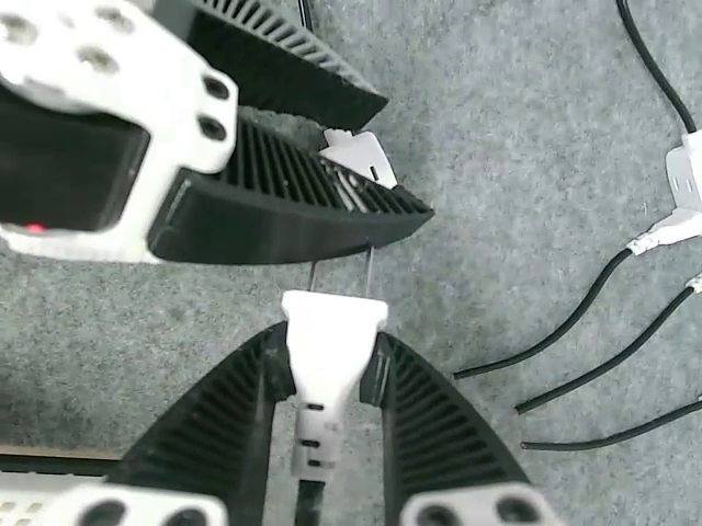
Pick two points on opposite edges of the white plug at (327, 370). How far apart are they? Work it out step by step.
Real size ≈ 4.6 cm
Edges: (314, 480), (336, 295)
Size in the image = √((336 − 314)² + (480 − 295)²) = 186 px
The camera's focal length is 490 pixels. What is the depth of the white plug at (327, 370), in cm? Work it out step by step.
Depth = focal length × real size / size in the image = 490 × 4.6 / 186 = 12.1 cm
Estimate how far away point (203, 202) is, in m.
0.082
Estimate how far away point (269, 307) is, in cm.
24.2
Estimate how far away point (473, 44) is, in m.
0.249
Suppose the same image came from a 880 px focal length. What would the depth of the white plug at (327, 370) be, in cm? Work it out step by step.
Depth = focal length × real size / size in the image = 880 × 4.6 / 186 = 21.8 cm
